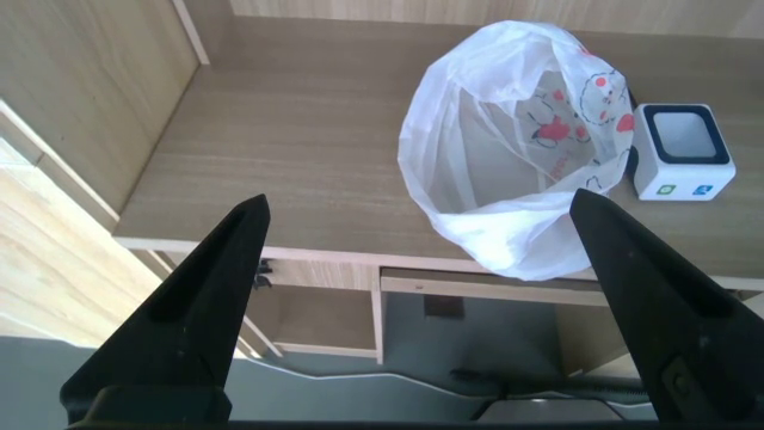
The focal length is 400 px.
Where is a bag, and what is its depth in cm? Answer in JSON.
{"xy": [518, 123], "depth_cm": 55.1}
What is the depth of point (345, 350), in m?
0.982
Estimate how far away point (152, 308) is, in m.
0.082
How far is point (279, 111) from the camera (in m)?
0.564
